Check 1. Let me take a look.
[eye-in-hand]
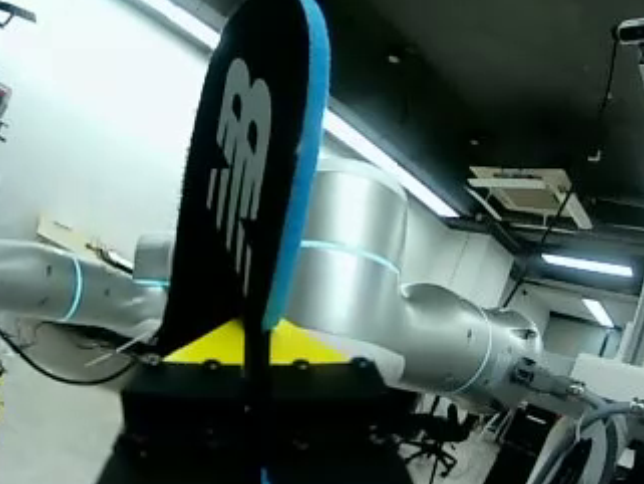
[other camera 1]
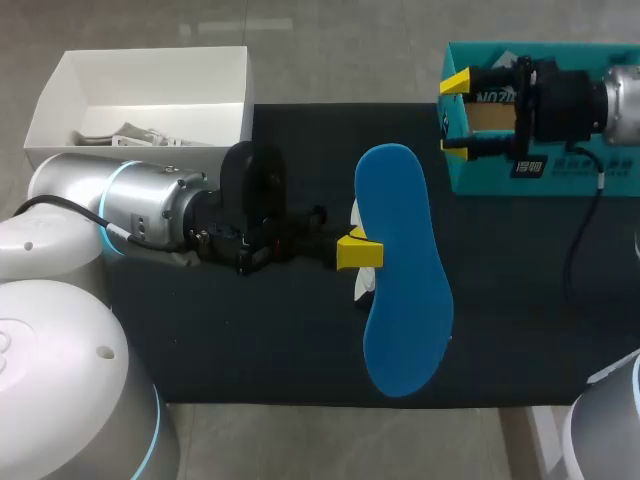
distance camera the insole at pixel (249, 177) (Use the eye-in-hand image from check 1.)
0.12m.

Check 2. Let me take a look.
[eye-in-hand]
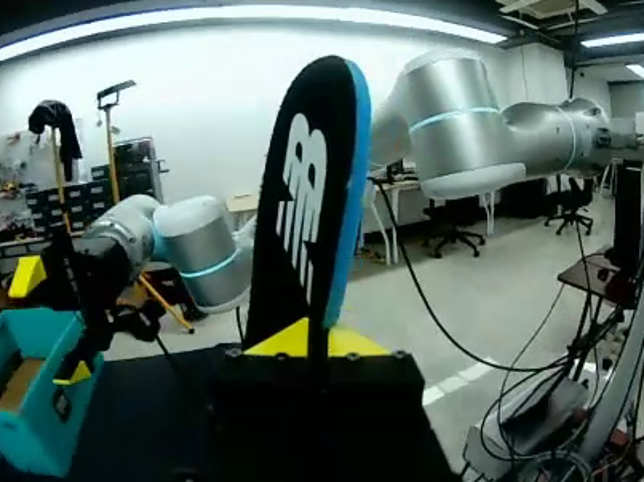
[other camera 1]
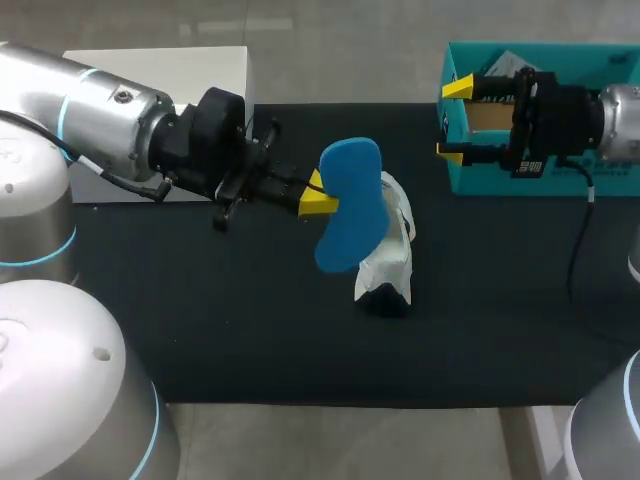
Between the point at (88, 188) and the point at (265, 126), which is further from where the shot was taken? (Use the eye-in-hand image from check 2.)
The point at (265, 126).

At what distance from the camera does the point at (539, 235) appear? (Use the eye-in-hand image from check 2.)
3.18m.

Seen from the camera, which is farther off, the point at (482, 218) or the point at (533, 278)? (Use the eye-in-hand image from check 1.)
The point at (533, 278).

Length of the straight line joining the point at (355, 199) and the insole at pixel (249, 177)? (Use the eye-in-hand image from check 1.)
0.21m.

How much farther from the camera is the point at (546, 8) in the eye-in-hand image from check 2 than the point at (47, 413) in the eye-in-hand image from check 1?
0.70m.

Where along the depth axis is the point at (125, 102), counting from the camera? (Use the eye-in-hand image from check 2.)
2.52m.

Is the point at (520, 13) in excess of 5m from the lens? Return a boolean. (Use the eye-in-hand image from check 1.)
False

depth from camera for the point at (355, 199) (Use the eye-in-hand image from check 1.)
0.33m.

